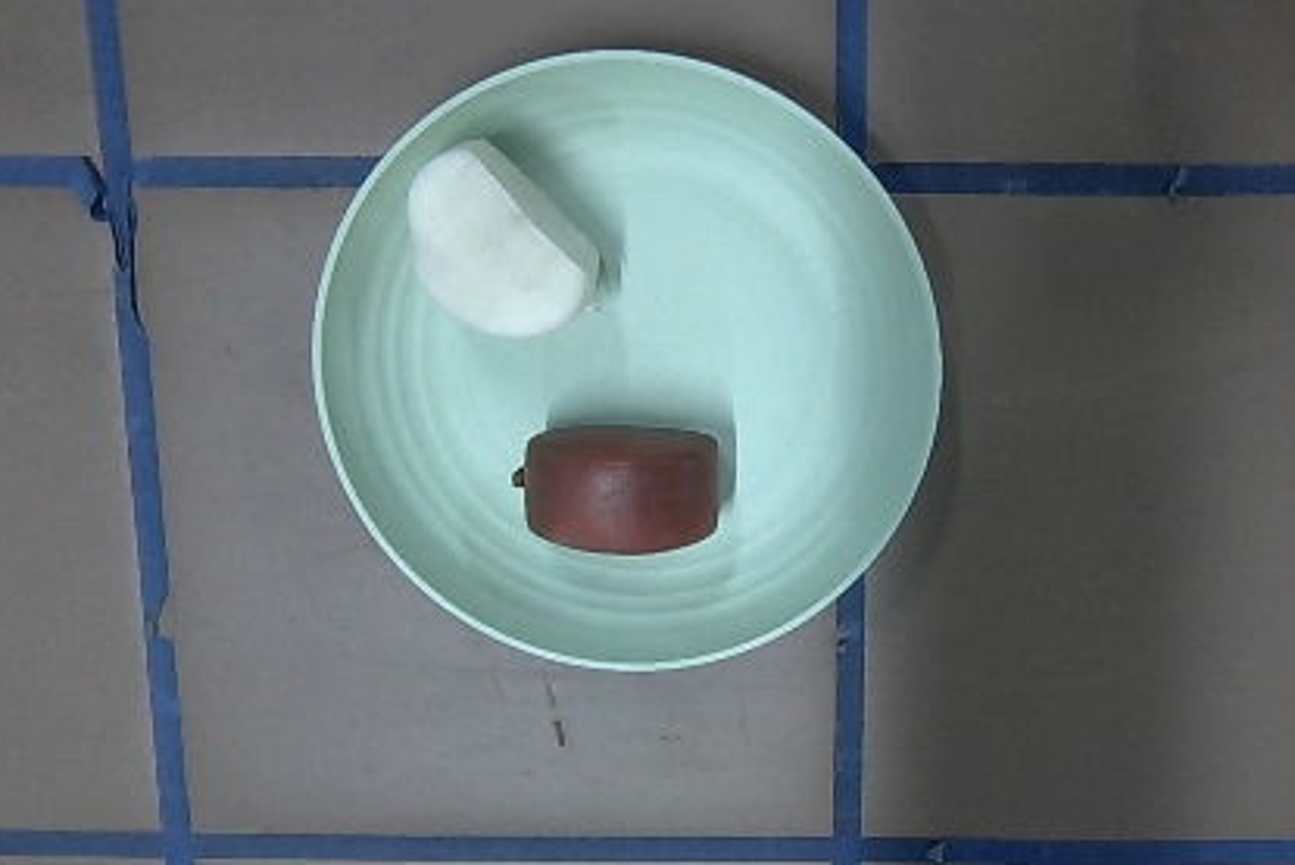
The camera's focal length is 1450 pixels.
Measure longest side of the brown bun at (622, 491). Give it in millimeters.

62 millimetres

What's the brown bun at (622, 491)'s width (millimeters)?

41 millimetres

Guess how far the white bun at (503, 238) is from the lens. Give it in millimeters.

454 millimetres

Please determine how far apart the brown bun at (622, 491) and the white bun at (503, 238) are. Give it in millimeters.

87 millimetres

